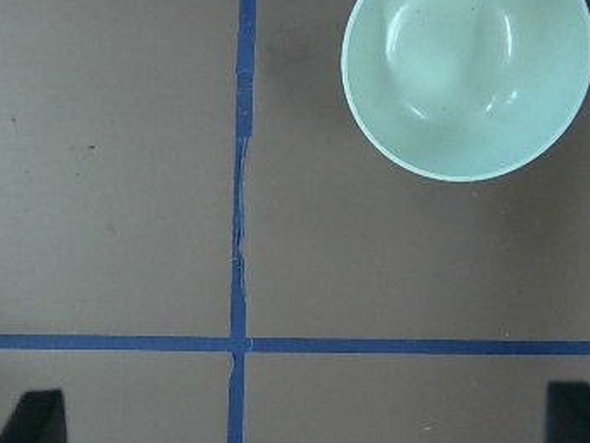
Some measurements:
Centering the tool tip on the green bowl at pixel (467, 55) calls for a sideways translation of 12.1 cm right.
The green bowl is at a depth of 47.1 cm.
In my own camera frame, to point at the green bowl I have to go up.
